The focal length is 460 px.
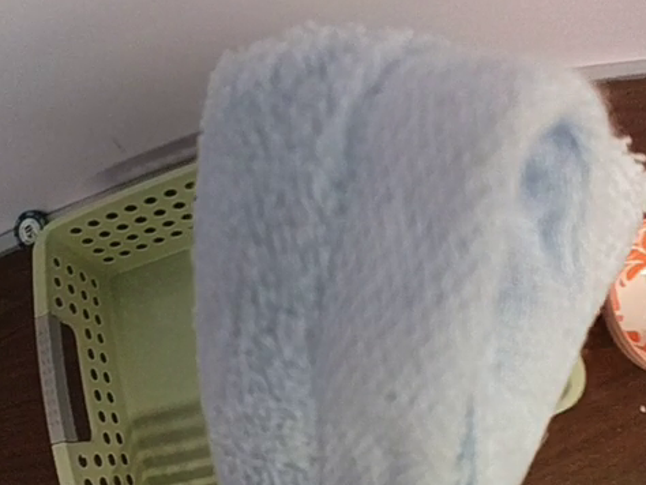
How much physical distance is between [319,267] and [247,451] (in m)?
0.030

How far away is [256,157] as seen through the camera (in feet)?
0.206

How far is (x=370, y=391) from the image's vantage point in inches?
2.31

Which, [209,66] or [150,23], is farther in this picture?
[209,66]

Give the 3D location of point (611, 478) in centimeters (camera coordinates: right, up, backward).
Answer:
(20.2, -16.4, -24.7)

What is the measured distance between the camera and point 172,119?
356 mm

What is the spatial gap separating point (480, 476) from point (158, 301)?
308 mm

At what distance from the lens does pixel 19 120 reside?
0.974ft

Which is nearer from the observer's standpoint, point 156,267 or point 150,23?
point 150,23

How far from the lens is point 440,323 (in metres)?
0.056

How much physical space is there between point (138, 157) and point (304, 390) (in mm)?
371

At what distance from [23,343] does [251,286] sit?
1.228 ft

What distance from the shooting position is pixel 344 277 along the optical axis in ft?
0.200

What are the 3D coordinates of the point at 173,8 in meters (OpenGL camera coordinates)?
(-0.099, 0.155, -0.267)

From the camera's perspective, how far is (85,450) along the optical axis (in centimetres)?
23.2

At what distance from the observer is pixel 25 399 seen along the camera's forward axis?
0.313m

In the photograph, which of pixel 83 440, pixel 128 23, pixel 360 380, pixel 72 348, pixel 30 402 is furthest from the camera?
pixel 30 402

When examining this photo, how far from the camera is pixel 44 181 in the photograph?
1.197ft

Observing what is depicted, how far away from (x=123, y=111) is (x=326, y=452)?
34.0cm

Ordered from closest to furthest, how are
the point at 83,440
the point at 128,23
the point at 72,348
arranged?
the point at 83,440, the point at 128,23, the point at 72,348

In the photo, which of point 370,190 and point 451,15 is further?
point 451,15

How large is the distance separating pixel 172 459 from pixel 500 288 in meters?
0.296

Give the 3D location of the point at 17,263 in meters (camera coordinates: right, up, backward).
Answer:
(-0.287, -0.015, -0.366)
